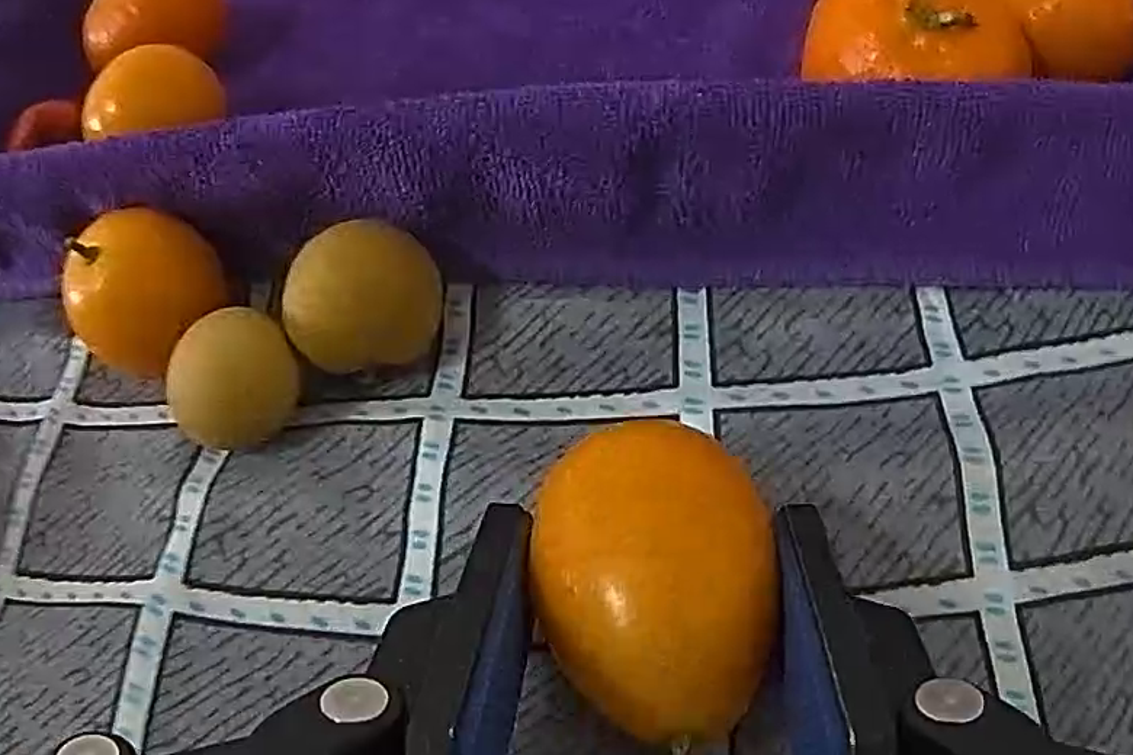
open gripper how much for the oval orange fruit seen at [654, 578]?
That'd be about 2.8 cm.
